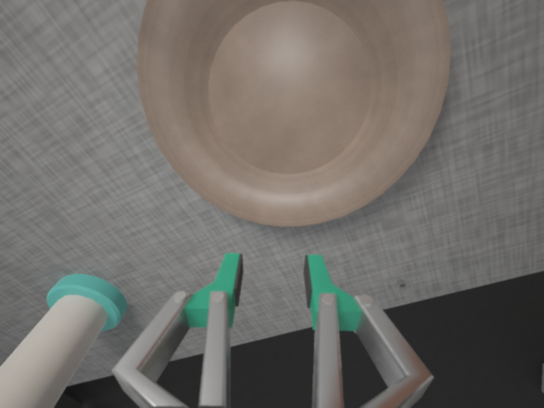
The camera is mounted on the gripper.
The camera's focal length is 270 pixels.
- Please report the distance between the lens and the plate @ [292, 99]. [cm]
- The plate @ [292, 99] sits about 21.0 centimetres away.
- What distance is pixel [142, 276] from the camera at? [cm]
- 32.9 centimetres or so.
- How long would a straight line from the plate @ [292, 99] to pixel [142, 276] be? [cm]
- Approximately 27.0 centimetres.
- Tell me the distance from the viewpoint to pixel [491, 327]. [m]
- About 1.330 metres from the camera.
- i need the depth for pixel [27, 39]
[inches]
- Maybe 7.9 inches.
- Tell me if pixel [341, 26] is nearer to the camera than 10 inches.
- Yes
